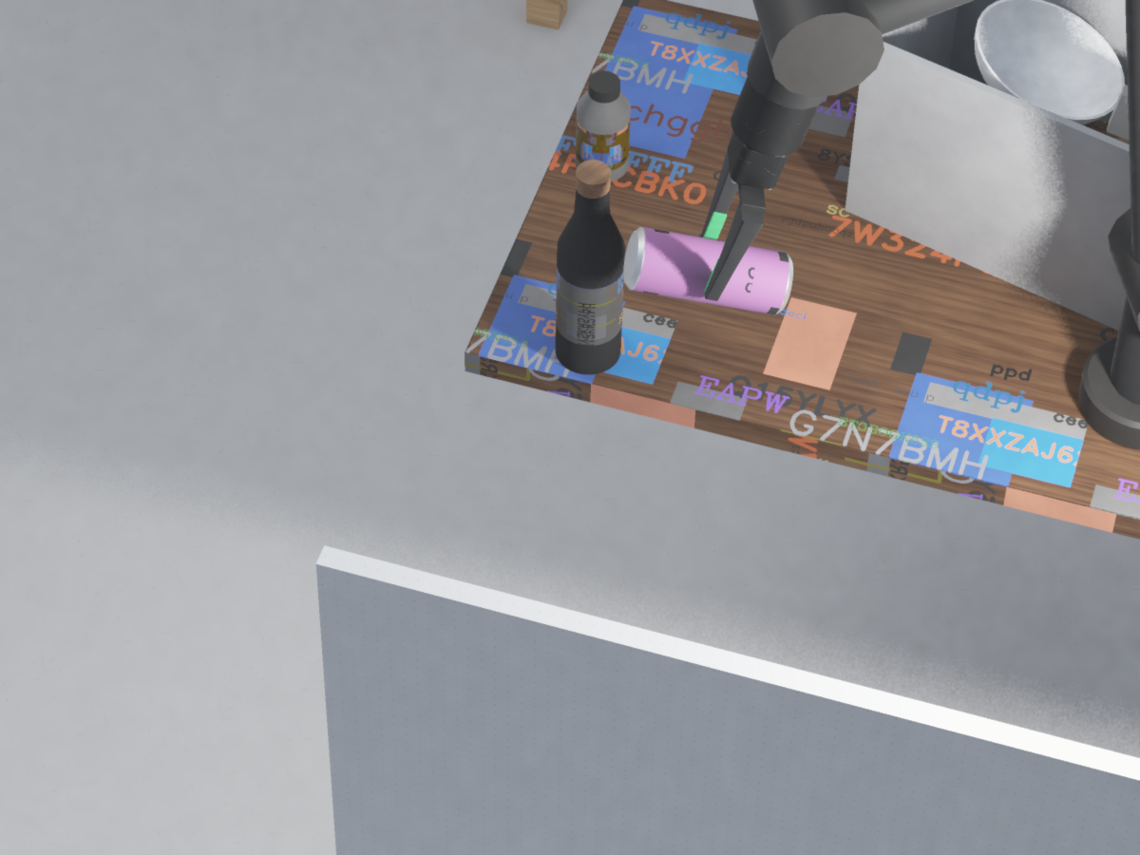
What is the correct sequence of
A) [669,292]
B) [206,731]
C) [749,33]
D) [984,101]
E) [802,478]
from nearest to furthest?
[669,292] < [984,101] < [749,33] < [206,731] < [802,478]

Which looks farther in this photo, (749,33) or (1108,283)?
(749,33)

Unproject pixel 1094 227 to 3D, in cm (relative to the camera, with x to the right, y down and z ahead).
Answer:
(47.1, -18.0, 300.9)

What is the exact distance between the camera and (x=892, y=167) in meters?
3.101

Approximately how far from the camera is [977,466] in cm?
297.6

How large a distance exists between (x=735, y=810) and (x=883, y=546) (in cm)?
121.5

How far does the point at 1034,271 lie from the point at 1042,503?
24.6 centimetres

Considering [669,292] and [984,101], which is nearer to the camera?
[669,292]

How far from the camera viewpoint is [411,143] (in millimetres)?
4442

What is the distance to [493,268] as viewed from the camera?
14.105 ft

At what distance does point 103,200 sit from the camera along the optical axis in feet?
14.324

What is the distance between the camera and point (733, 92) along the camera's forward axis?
3.277 m

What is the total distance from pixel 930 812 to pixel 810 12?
676mm

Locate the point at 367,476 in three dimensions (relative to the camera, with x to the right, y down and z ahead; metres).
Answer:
(-0.247, 0.059, 4.074)

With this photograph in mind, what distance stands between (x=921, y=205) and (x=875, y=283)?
8.4 centimetres

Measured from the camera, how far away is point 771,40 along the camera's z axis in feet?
8.399

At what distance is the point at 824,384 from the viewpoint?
9.960 ft
